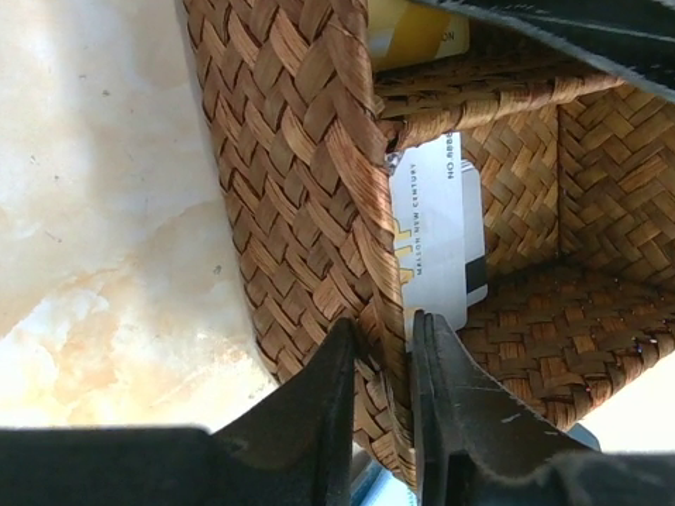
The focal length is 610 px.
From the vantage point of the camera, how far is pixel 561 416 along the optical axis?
0.608 ft

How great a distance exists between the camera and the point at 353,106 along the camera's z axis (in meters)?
0.114

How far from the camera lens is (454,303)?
0.713 feet

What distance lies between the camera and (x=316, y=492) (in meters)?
0.081

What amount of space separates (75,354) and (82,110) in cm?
6.4

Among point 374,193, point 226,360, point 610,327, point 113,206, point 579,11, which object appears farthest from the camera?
point 610,327

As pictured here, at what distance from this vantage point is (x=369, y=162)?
0.115 meters

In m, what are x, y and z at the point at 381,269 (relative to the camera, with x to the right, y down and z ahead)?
(0.009, 0.003, 0.123)

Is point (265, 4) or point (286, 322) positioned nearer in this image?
point (265, 4)

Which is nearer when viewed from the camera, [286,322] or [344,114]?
[344,114]

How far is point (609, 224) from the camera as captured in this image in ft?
0.797

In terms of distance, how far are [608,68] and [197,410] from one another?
0.152 meters

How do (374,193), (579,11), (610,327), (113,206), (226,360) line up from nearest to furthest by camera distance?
1. (374,193)
2. (579,11)
3. (113,206)
4. (226,360)
5. (610,327)

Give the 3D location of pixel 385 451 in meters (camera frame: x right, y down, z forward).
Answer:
(0.012, 0.048, 0.148)

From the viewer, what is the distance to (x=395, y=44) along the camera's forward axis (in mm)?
176

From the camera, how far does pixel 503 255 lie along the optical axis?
25.0 centimetres

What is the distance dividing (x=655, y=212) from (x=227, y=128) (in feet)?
0.539

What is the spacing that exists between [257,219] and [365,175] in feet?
0.177

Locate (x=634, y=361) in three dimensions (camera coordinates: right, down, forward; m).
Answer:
(0.104, 0.038, 0.203)

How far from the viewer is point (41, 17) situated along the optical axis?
0.146 metres

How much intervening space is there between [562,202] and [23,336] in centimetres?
20.6

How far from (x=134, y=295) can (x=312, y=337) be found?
0.052m

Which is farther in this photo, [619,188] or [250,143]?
[619,188]
